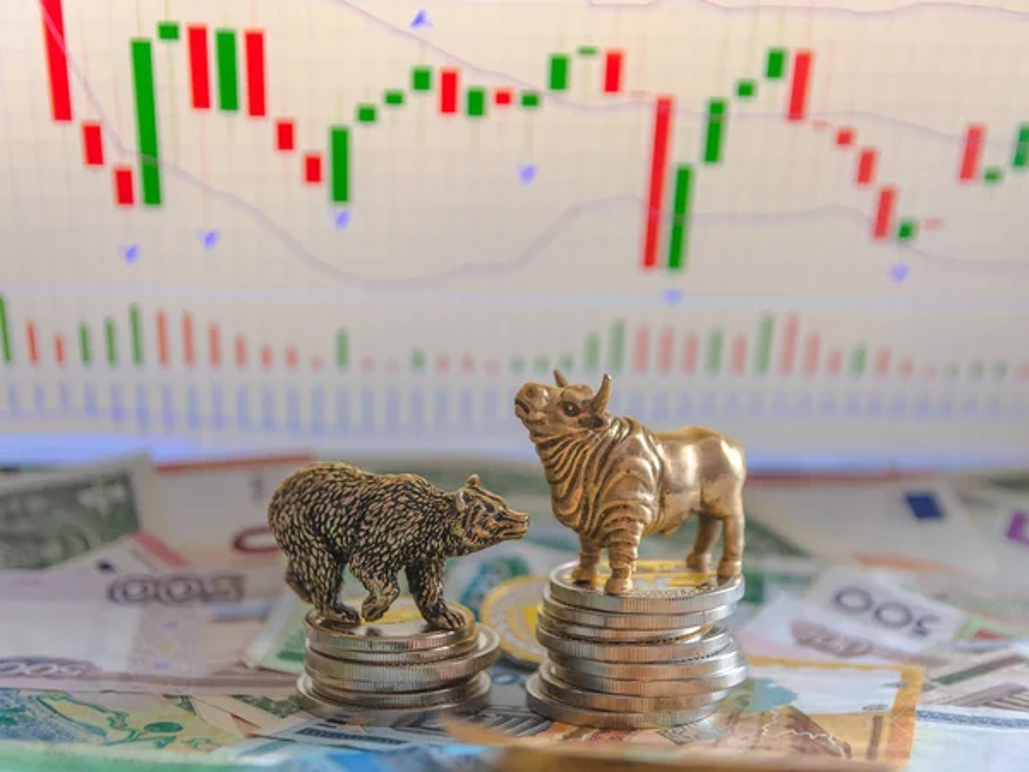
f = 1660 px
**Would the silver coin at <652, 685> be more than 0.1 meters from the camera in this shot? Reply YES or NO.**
YES

